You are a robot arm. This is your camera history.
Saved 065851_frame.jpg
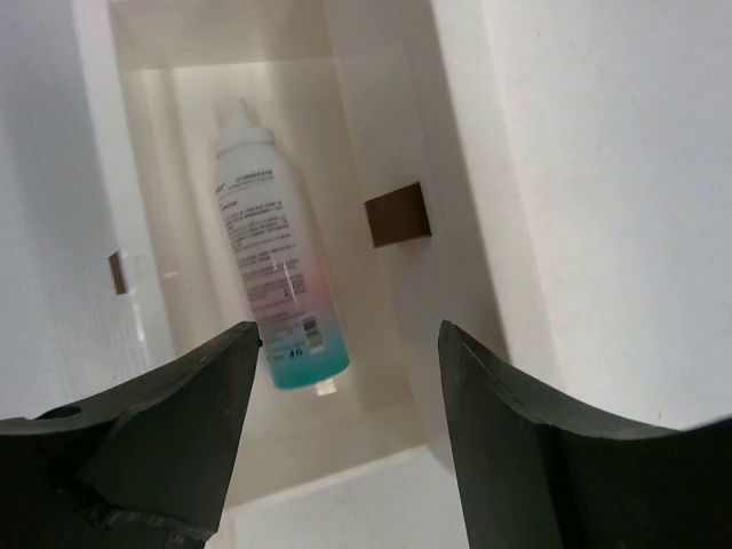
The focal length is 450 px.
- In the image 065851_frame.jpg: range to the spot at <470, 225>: 0.143 m
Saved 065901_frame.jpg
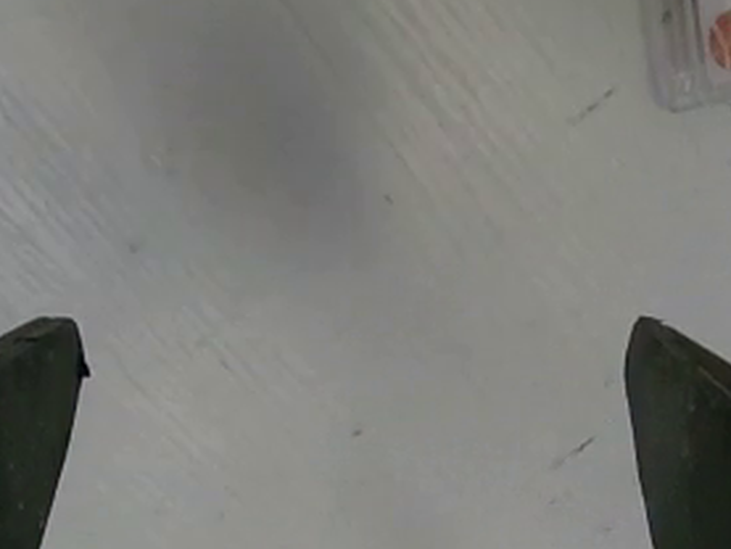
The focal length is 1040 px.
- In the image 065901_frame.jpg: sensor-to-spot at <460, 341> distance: 0.298 m
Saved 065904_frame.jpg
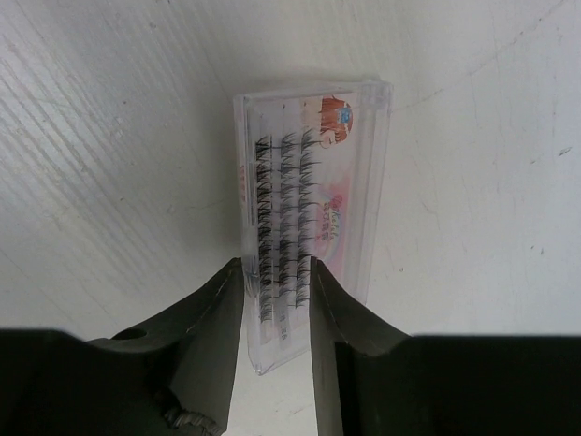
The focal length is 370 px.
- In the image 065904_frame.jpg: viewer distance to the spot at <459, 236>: 0.189 m
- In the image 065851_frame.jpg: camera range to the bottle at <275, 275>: 0.238 m
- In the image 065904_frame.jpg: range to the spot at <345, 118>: 0.139 m
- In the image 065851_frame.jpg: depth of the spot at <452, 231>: 0.154 m
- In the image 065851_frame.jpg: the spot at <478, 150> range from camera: 0.136 m
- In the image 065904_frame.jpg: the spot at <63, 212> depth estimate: 0.133 m
